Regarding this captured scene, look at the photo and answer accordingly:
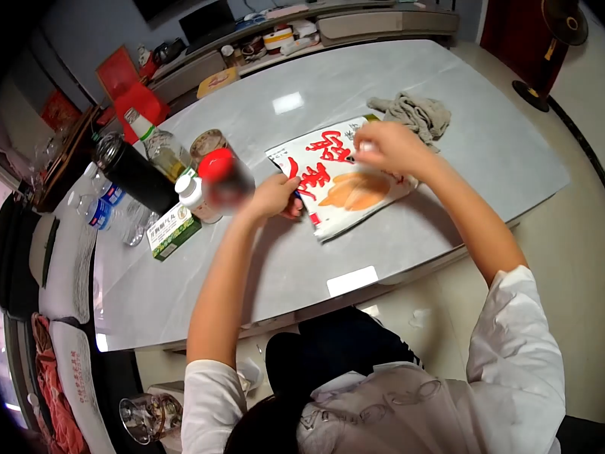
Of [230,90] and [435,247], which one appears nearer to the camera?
[435,247]

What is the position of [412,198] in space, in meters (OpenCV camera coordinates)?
(0.185, -0.050, 0.361)

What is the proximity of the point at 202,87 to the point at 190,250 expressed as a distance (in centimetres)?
129.2

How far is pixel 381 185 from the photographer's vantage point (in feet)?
1.229

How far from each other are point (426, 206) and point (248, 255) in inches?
11.55

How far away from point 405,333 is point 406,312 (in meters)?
0.077

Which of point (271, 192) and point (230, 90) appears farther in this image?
point (230, 90)

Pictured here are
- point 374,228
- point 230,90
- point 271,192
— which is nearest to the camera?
point 271,192

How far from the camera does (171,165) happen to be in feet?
1.494

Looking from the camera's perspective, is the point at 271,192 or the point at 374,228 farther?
the point at 374,228

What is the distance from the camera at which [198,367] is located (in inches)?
9.13

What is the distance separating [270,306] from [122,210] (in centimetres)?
42.6

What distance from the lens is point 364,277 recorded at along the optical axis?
33.3cm

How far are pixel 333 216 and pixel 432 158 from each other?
0.574ft

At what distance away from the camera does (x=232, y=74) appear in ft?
3.790

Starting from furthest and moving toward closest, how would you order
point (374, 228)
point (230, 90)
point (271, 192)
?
point (230, 90) → point (374, 228) → point (271, 192)

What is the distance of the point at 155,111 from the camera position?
1.281 meters

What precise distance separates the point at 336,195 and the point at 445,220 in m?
0.190

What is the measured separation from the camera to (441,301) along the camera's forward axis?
0.656 m

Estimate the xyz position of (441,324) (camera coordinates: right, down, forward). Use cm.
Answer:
(47.0, 33.0, 63.7)

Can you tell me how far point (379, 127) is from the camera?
274mm

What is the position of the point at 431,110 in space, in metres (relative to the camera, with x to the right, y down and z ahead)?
(0.250, -0.236, 0.366)

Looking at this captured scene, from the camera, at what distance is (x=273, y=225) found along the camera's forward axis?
402 mm
